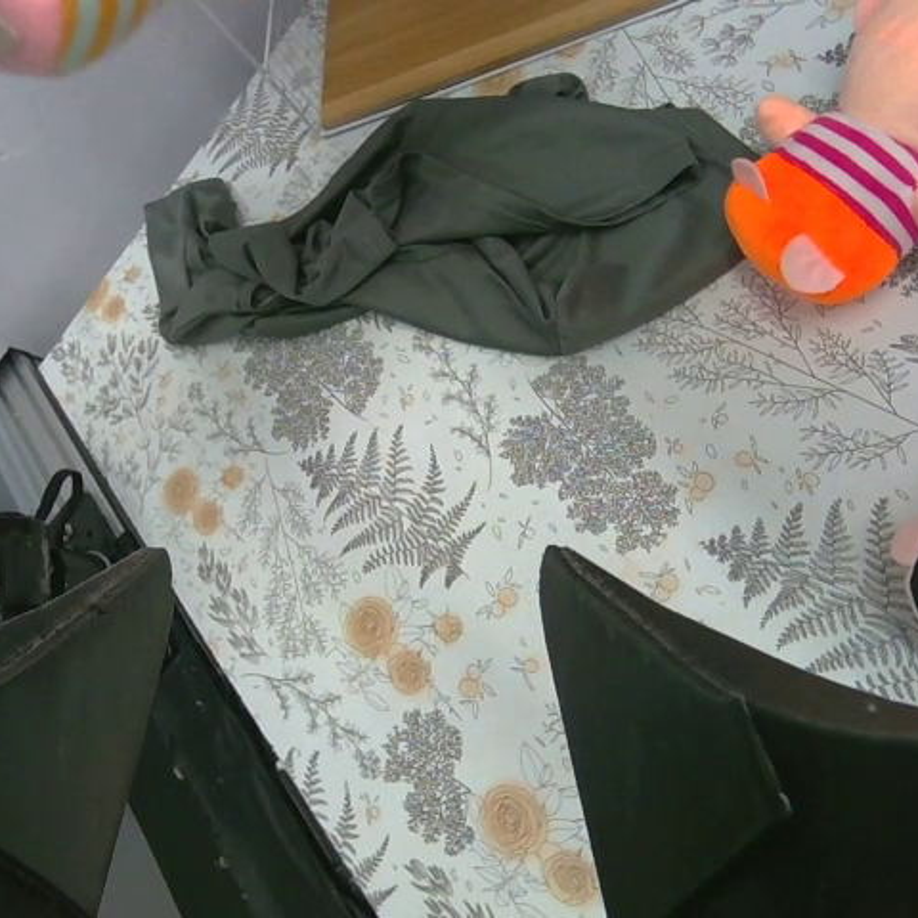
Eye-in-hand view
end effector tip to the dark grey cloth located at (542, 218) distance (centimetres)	39.7
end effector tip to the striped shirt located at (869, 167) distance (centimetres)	34.9
